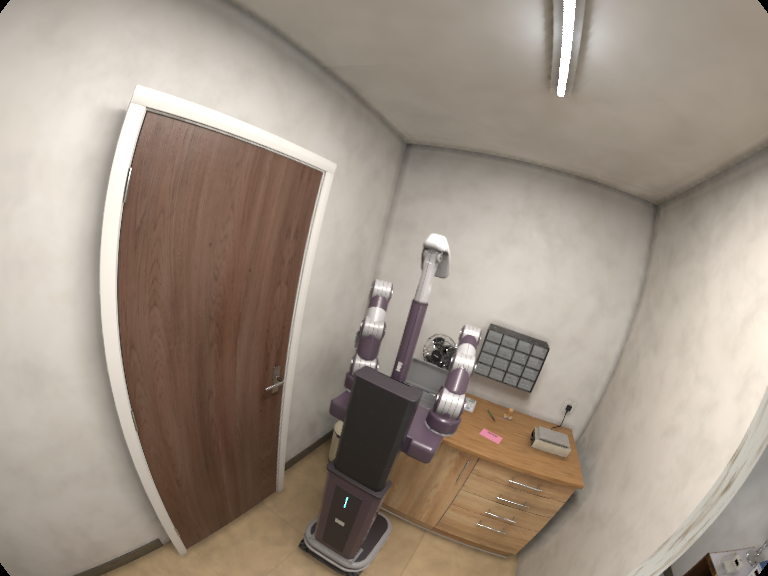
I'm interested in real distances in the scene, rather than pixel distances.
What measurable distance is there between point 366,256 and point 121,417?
1.659 metres

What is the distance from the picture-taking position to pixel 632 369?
1118 millimetres

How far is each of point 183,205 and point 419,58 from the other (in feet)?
3.193

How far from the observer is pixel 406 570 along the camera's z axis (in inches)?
43.41

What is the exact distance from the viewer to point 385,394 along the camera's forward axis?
81.4cm

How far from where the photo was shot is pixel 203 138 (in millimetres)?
635

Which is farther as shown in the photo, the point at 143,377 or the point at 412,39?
the point at 412,39

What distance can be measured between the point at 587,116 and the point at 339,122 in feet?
3.779

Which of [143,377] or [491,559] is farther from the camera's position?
[491,559]

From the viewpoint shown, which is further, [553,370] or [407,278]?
[407,278]

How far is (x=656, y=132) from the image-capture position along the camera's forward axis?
615 millimetres

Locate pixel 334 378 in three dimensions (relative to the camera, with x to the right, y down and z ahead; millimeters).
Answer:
(-369, 675, 2030)

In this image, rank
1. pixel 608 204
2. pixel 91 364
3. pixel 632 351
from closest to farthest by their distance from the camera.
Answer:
pixel 91 364
pixel 632 351
pixel 608 204

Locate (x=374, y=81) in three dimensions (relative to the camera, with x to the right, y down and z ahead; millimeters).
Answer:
(-45, -968, 1091)

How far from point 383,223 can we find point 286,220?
1.023 metres

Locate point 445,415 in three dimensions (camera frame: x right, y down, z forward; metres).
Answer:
(0.220, 0.455, 0.932)

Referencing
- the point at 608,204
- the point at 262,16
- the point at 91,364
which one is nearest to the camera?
the point at 91,364

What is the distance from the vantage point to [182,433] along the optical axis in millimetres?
812

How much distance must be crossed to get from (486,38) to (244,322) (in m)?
1.326

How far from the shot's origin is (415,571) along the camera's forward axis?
3.607ft

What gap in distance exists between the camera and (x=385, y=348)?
6.854ft

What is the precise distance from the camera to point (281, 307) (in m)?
1.183

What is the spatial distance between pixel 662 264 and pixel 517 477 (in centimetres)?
141.3
